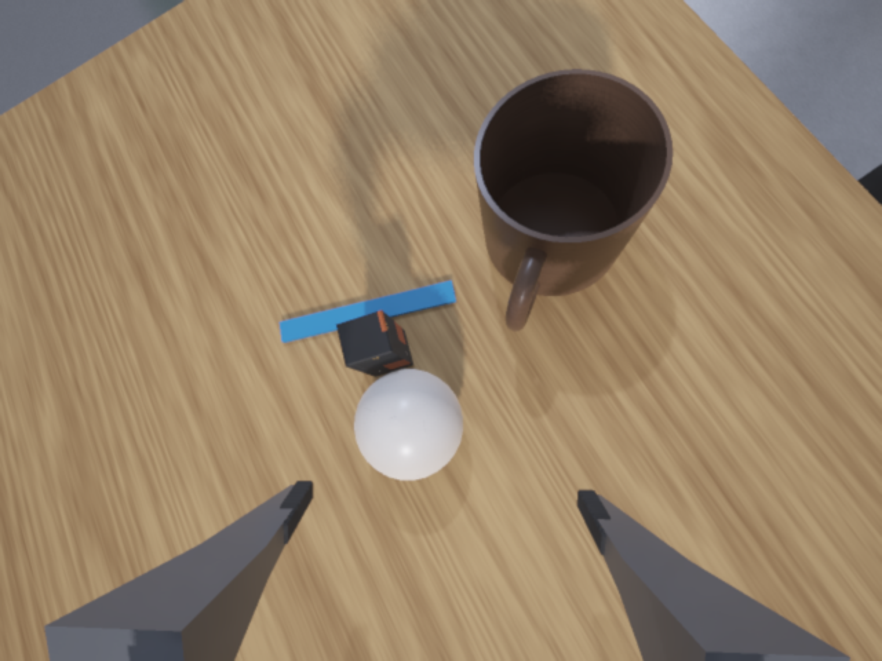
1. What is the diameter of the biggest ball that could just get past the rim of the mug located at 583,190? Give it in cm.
7.9 cm
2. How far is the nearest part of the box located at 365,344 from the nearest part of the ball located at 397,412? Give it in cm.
0.6 cm
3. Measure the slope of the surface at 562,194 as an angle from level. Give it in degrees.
0°
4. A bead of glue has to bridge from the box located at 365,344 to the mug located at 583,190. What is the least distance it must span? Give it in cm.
5.7 cm
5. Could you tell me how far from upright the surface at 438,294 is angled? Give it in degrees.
90°
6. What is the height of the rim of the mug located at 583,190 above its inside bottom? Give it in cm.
8.1 cm
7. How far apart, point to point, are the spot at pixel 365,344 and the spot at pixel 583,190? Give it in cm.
16.5 cm
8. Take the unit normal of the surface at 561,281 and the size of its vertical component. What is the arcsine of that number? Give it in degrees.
1°
